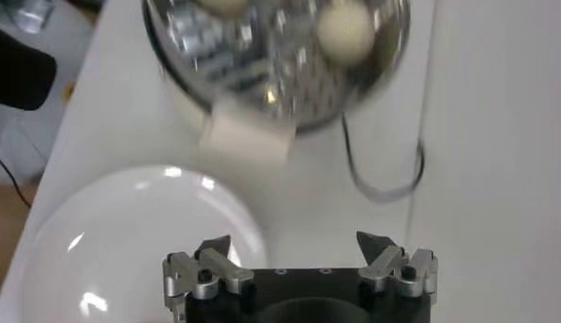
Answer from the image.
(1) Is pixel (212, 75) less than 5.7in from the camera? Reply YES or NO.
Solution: NO
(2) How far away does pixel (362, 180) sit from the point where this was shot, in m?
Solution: roughly 0.557m
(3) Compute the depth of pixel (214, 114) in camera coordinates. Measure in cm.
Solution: roughly 29.6cm
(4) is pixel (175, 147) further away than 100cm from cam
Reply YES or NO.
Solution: NO
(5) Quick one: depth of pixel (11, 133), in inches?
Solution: roughly 33.1in
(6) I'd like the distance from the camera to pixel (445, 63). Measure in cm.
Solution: roughly 61.2cm
